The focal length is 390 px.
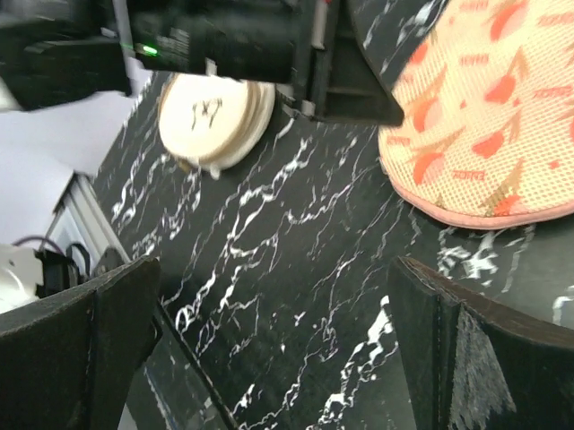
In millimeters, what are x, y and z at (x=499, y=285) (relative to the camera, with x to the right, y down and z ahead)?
(159, 53, 287)

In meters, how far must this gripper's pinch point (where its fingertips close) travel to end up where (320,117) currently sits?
0.167

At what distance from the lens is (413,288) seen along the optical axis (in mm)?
119

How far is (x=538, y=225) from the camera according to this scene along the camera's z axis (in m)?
0.281

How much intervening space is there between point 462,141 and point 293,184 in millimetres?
190

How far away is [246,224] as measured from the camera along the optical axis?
0.456 m

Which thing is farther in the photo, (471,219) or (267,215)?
(267,215)

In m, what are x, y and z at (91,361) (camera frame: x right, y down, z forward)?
(-0.048, 0.036, 0.096)

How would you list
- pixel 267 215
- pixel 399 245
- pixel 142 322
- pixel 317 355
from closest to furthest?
pixel 142 322 → pixel 399 245 → pixel 317 355 → pixel 267 215

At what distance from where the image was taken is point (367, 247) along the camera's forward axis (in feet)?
1.174

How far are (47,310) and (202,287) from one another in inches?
15.53

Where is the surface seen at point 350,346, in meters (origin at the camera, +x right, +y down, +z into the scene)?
(0.057, 0.117, 0.345)

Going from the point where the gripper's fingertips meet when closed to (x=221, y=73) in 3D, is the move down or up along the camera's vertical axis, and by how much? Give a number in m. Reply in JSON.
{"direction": "up", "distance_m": 0.118}

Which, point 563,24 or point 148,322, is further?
point 563,24

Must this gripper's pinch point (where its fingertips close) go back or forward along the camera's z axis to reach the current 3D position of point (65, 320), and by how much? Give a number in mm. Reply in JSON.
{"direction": "back", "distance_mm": 64}

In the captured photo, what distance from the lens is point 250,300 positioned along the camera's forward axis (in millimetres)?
425

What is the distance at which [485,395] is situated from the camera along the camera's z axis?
0.251 feet

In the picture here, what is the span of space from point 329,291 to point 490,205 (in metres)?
0.166

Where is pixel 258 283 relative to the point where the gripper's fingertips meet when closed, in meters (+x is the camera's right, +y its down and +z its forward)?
(-0.025, 0.056, 0.275)

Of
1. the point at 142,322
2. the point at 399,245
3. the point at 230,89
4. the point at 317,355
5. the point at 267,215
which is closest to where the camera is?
the point at 142,322

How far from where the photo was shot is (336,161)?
40.0 cm

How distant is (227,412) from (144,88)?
53.8cm

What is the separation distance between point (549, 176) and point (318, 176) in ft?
0.702

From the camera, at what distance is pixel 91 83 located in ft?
0.788

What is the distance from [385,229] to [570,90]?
0.558 ft

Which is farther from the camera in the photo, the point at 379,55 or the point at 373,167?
the point at 379,55

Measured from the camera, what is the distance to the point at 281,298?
1.317 ft
